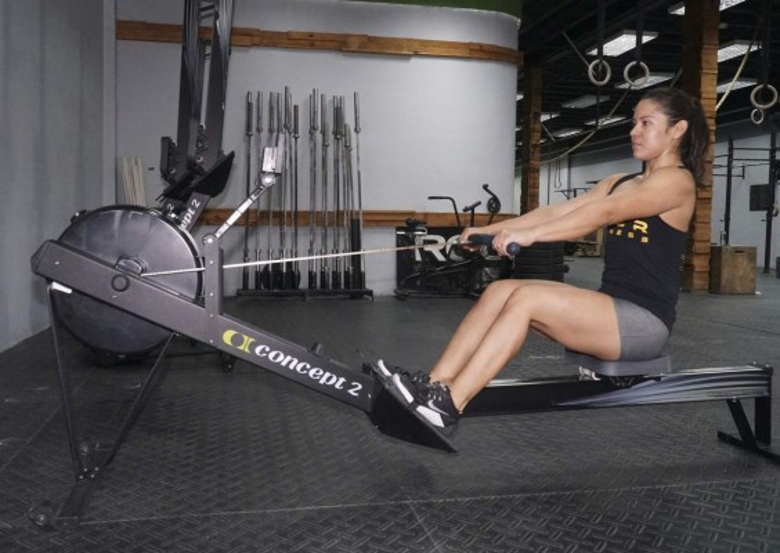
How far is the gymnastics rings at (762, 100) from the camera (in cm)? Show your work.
Endpoints: (749, 96), (779, 96)
Physical size ≈ 28.8 cm
Size in pixels = 779 - 749 = 30 px
Focal length ≈ 680 px
Distance = focal length * physical size / size in pixels = 680 * 28.8 / 30 = 652.8 cm
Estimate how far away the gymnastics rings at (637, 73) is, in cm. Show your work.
Endpoints: (633, 60), (633, 87)
Physical size ≈ 24.0 cm
Size in pixels = 87 - 60 = 27 px
Distance = focal length * physical size / size in pixels = 680 * 24.0 / 27 = 604.4 cm
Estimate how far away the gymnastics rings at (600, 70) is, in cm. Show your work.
Endpoints: (599, 58), (599, 86)
Physical size ≈ 24.6 cm
Size in pixels = 86 - 58 = 28 px
Distance = focal length * physical size / size in pixels = 680 * 24.6 / 28 = 597.4 cm
